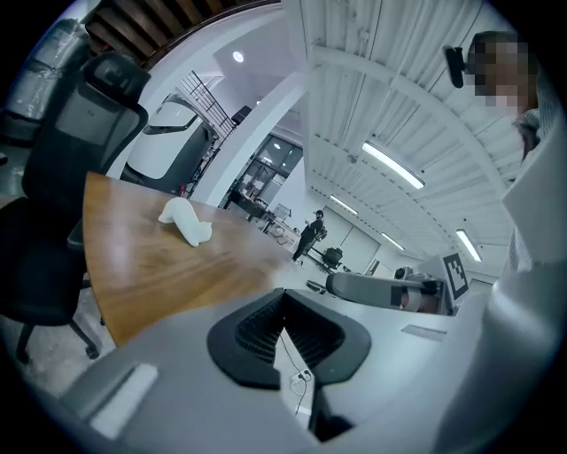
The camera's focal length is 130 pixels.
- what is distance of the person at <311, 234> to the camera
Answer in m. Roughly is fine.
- About 3.55 m
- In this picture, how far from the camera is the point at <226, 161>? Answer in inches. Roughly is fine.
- About 48 in
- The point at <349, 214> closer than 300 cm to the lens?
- No
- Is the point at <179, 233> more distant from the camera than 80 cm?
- No
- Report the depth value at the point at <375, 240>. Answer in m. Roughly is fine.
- About 4.75 m
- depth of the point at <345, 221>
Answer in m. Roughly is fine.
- About 4.98 m
